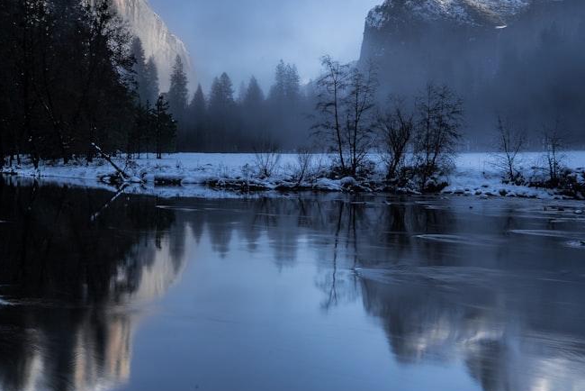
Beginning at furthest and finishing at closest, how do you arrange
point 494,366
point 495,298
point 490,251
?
point 490,251 → point 495,298 → point 494,366

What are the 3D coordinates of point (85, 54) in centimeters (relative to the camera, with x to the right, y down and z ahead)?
(-1602, -1087, 3729)

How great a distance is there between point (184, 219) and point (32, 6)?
30.0 metres

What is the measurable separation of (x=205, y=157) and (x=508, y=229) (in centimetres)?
4951

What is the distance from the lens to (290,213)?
18148 mm

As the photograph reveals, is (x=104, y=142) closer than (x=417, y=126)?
No

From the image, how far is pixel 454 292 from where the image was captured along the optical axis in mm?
7512

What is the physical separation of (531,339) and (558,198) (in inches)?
1083

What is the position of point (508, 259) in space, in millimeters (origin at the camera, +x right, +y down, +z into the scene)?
(4204, 1215, 10608)

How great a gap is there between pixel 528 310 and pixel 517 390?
2.72 metres

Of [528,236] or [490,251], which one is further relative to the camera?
[528,236]

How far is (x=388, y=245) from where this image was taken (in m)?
11.7

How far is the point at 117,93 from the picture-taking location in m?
38.3

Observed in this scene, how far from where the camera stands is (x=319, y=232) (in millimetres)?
13408

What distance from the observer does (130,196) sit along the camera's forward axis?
21996 millimetres

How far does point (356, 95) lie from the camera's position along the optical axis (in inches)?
1310

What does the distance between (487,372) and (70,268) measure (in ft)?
19.5

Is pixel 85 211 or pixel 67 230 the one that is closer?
pixel 67 230

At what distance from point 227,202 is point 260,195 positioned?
5.65 m

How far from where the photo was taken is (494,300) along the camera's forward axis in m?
7.16

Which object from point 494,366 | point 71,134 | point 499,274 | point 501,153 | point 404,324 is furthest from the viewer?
point 501,153

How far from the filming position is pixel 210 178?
104ft

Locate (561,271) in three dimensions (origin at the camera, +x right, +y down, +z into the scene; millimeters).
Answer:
(4631, 1288, 9474)
